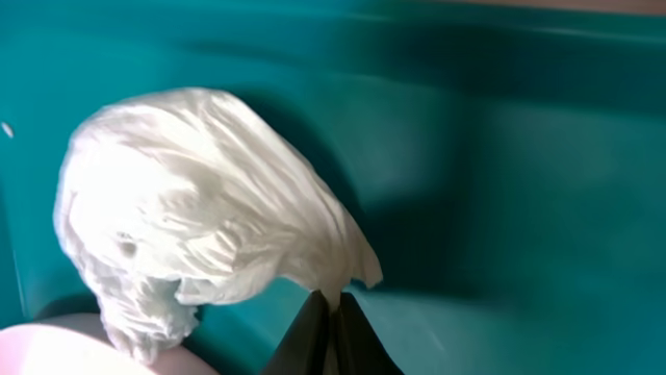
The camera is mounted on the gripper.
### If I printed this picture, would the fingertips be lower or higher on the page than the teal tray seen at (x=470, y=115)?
Lower.

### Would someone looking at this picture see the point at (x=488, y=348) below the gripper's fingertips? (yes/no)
Yes.

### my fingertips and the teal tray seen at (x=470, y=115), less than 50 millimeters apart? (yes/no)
No.

